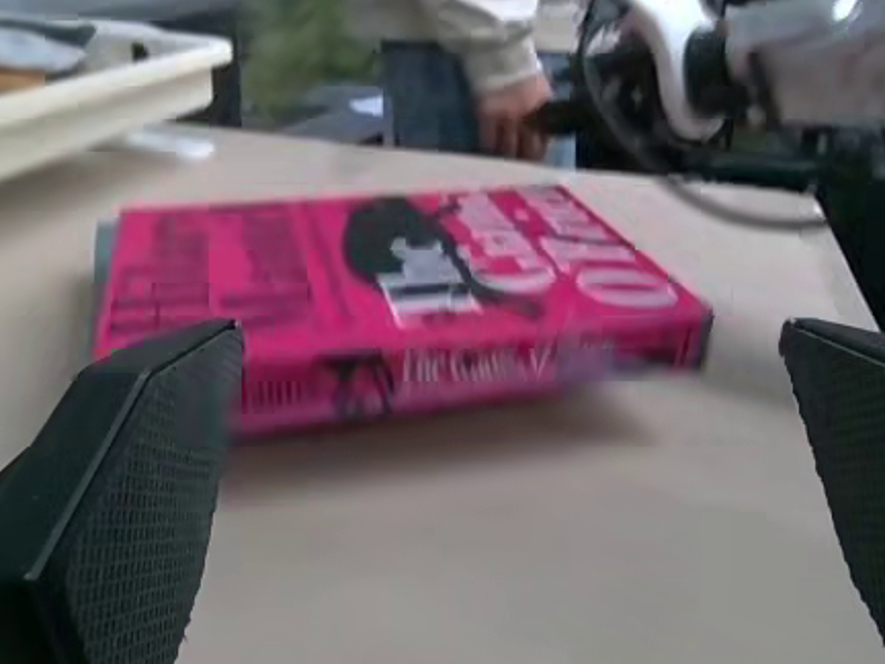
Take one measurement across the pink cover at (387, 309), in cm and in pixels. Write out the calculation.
Physical size ≈ 22.6 cm
Edge pixels: (99, 327), (688, 291)
Apparent size = √((688 - 99)² + (327 - 291)²) = 590 px
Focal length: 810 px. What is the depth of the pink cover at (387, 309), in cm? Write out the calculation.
Distance from the camera = focal length · physical size / apparent size = 810 · 22.6 / 590 = 31.0 cm
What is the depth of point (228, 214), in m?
0.391
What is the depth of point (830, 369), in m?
0.092
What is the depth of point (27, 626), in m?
0.057
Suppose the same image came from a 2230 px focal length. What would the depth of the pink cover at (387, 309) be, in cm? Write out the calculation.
Distance from the camera = focal length · physical size / apparent size = 2230 · 22.6 / 590 = 85.4 cm
